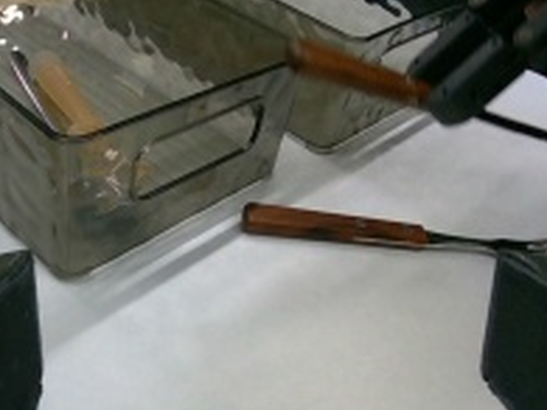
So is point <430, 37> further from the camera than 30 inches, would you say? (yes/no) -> no
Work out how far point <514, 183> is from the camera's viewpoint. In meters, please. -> 0.409
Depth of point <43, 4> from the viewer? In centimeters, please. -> 44.7
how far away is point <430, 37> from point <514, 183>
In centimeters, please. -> 11.0
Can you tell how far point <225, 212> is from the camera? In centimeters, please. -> 32.3
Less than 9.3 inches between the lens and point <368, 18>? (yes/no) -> no
